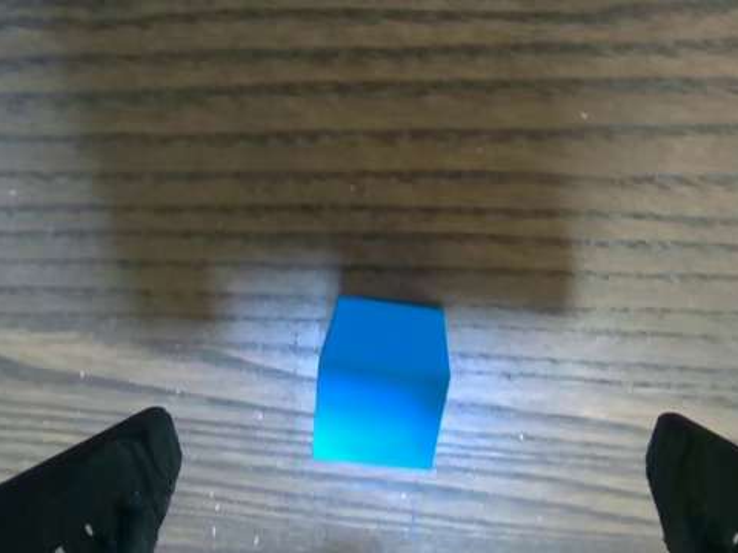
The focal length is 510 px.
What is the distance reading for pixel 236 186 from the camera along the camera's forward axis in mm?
116

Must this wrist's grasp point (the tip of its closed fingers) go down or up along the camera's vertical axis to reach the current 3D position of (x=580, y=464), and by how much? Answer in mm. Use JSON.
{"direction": "down", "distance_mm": 22}

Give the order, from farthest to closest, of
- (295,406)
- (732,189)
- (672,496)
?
1. (295,406)
2. (732,189)
3. (672,496)

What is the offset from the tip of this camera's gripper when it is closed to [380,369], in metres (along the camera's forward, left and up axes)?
(0.001, 0.006, 0.013)

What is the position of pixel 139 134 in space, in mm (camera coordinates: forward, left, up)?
(115, 50, 31)

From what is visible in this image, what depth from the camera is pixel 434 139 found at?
0.356ft

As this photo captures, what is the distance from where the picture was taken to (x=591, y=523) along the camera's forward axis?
145 millimetres

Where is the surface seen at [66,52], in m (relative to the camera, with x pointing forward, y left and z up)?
(0.110, 0.063, 0.047)

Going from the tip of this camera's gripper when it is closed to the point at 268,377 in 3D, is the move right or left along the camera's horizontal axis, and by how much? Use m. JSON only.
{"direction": "left", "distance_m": 0.034}

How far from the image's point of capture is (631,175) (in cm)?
11.0

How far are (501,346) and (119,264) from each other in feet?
0.315

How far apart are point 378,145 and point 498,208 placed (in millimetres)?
30

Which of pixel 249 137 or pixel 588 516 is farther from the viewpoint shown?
pixel 588 516

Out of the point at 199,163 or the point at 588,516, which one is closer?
the point at 199,163

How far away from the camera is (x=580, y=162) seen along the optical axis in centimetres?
10.9

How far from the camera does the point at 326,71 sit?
0.348 ft

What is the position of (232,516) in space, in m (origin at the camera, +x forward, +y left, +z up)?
(0.153, 0.040, -0.072)

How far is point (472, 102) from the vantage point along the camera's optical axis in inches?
4.17

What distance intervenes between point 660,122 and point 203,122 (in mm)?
100

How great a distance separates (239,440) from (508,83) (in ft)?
0.374

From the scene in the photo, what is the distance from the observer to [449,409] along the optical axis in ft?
0.434

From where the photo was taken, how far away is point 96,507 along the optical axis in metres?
0.078

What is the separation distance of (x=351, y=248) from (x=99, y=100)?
63 millimetres

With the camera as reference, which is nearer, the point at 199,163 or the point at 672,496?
the point at 672,496

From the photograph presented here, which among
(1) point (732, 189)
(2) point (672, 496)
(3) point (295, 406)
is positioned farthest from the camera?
(3) point (295, 406)

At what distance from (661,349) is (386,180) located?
8.1 centimetres

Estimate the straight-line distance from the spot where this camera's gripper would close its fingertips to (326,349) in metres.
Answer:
0.024
